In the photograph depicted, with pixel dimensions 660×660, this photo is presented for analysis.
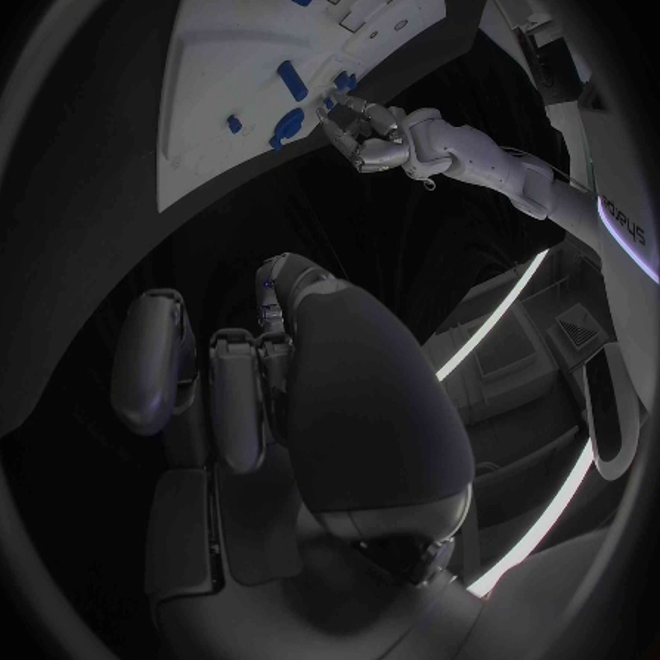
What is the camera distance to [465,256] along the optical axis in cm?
110.8

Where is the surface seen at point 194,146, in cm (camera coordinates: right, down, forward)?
(-14.0, -15.3, 14.0)

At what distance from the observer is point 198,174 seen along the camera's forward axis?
212mm

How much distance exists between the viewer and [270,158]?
0.418 meters

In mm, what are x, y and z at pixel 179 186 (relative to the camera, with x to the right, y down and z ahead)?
(-205, -157, 193)

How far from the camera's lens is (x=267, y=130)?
0.256 meters

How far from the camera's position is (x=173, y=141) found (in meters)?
0.108

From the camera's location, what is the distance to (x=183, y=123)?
10.2 cm

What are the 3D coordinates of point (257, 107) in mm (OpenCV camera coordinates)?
(-85, -220, 172)

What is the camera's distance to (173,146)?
114mm

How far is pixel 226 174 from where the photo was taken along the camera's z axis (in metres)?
0.319

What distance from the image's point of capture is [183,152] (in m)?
0.133
